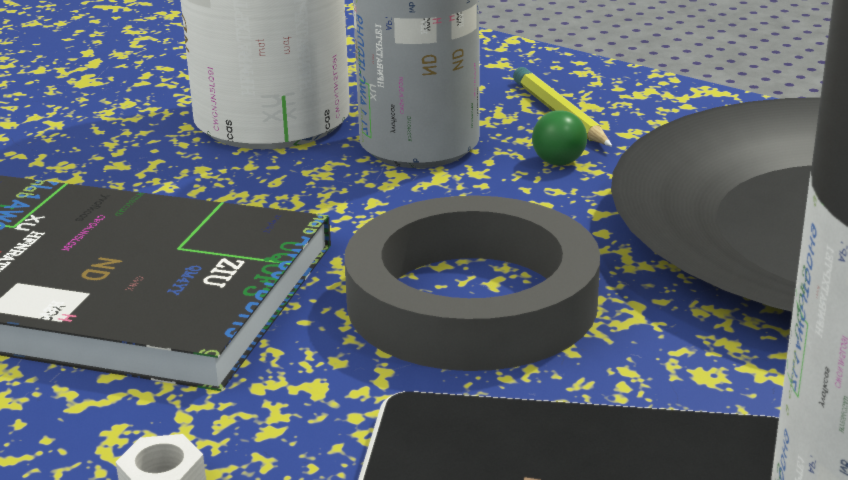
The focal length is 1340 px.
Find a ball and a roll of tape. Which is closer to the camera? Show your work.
Ball: pixel (559, 137), depth: about 67.6 cm
Roll of tape: pixel (472, 321), depth: about 51.8 cm
Compare the depths: 51.8 < 67.6
Closer to the camera: roll of tape
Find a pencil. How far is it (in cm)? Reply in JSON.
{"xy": [558, 103], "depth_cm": 74.6}
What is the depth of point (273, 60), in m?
0.690
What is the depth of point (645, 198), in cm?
62.4
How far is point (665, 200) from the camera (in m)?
0.629
